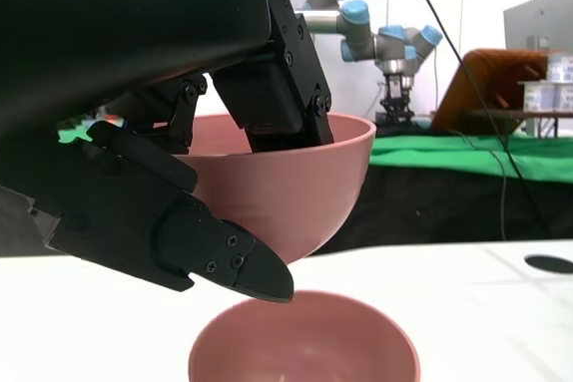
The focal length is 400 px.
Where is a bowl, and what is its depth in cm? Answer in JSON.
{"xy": [324, 338], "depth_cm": 25.4}
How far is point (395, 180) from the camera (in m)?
0.78
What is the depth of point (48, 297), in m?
0.41
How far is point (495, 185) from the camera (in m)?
0.75
